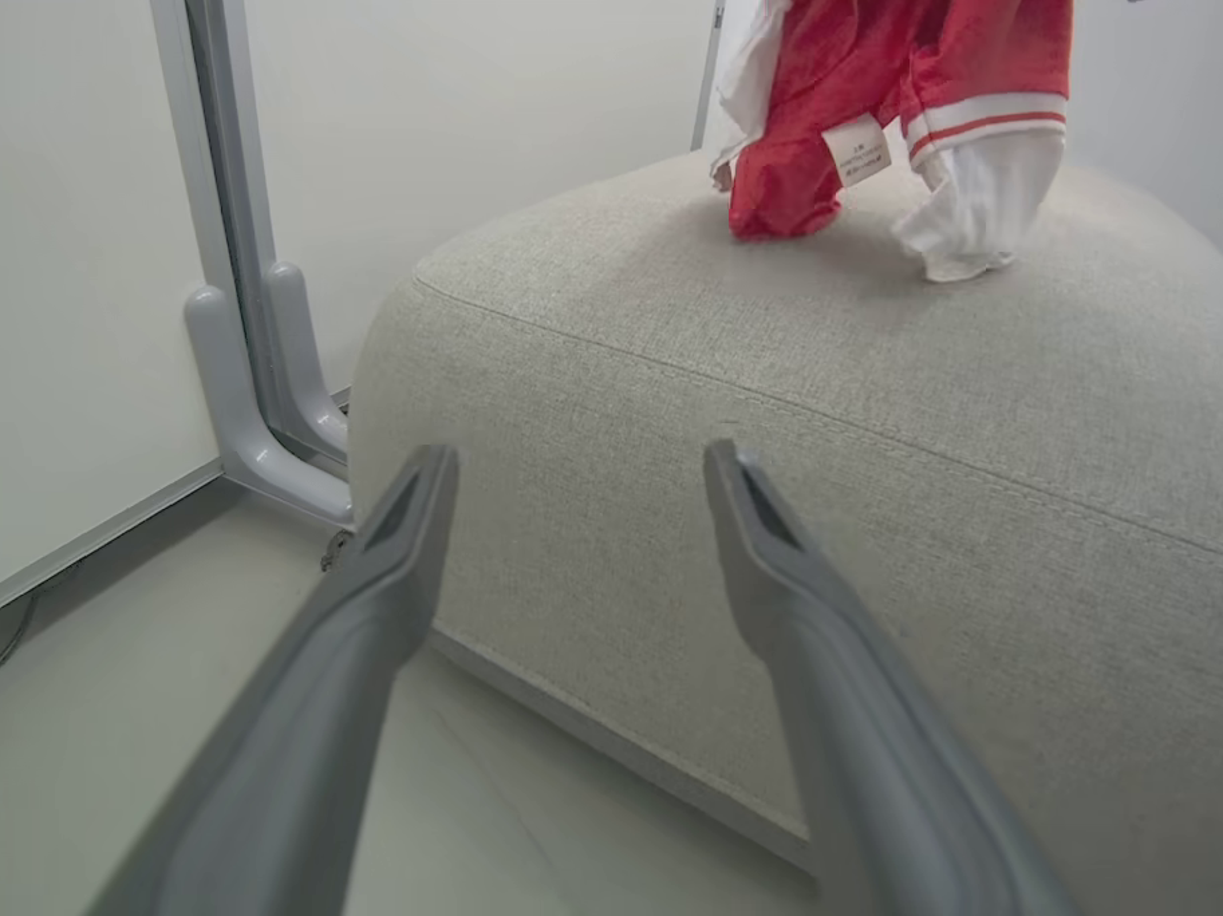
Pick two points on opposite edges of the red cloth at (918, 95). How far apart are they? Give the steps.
Actual span ≈ 12.8 cm
Opposite edges: (770, 95), (1066, 95)
Span in the image = 1066 - 770 = 296 px
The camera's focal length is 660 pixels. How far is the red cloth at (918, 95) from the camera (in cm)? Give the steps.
Distance = focal length · actual span / span in the image = 660 · 12.8 / 296 = 28.5 cm
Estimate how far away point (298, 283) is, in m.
0.621
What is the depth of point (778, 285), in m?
0.326
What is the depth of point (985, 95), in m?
0.278
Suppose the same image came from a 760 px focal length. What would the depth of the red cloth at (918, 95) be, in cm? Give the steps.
Distance = focal length · actual span / span in the image = 760 · 12.8 / 296 = 32.9 cm
